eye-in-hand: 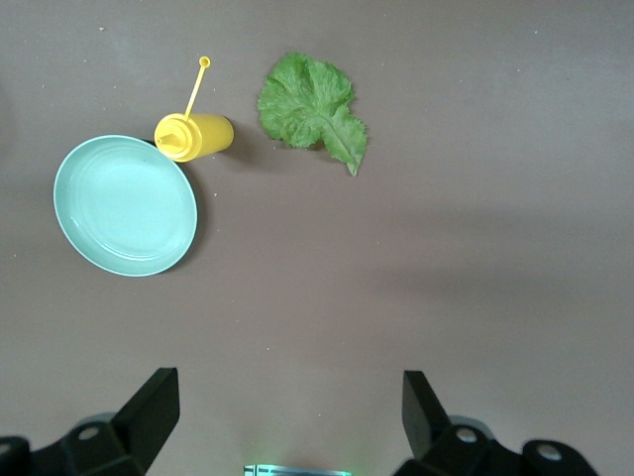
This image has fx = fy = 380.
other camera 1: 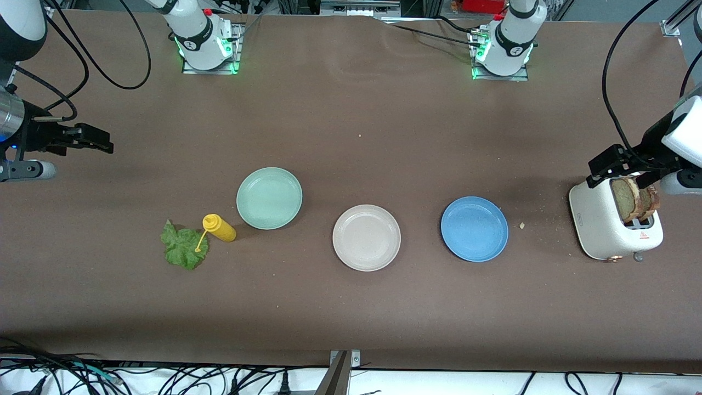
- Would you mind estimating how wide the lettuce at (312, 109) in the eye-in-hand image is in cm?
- ~14.5cm
